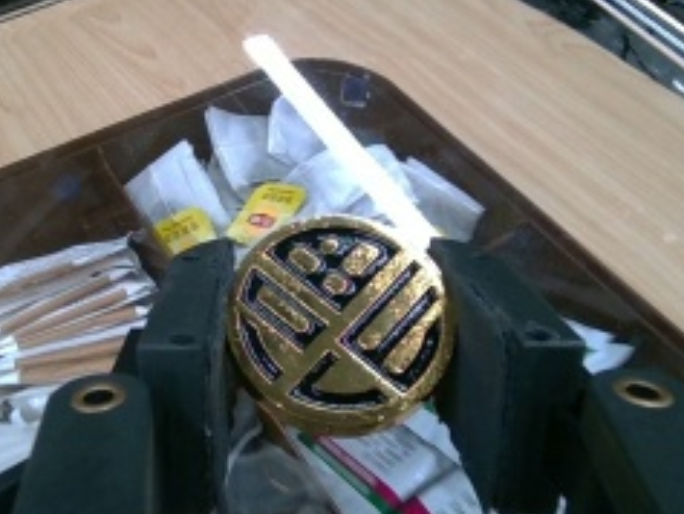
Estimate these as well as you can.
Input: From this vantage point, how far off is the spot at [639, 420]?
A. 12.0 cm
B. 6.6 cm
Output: B. 6.6 cm
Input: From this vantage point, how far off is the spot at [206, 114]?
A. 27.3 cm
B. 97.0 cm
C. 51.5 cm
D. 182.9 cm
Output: A. 27.3 cm
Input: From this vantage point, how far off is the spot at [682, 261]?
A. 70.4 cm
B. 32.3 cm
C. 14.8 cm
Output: B. 32.3 cm
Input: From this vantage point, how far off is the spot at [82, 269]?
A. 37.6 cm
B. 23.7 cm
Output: B. 23.7 cm
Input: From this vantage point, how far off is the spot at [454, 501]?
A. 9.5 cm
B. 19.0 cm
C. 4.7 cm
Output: B. 19.0 cm
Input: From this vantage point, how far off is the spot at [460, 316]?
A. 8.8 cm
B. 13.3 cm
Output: A. 8.8 cm
